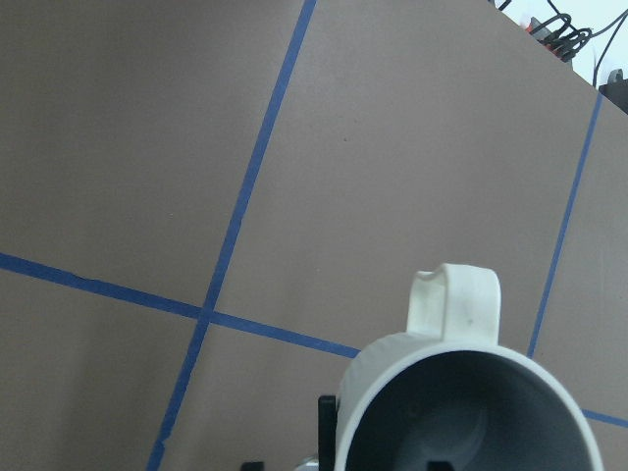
From where the picture was taken, the surface at column 275, row 195 is about 15.5 in away.
The z-distance from the camera to the surface at column 613, row 64 is 30.1 in.
A straight line from the surface at column 484, row 88 to the surface at column 552, row 163 would be 5.4 in long.
Between the surface at column 552, row 163 and the surface at column 386, row 112, the greater distance from the camera belongs to the surface at column 552, row 163.
Of the surface at column 232, row 99 and the surface at column 484, row 88, the camera is farther from the surface at column 484, row 88.
The image puts the surface at column 213, row 362 at a depth of 14.7 in.
A straight line from the surface at column 613, row 64 to the surface at column 275, row 195 would be 27.6 in long.
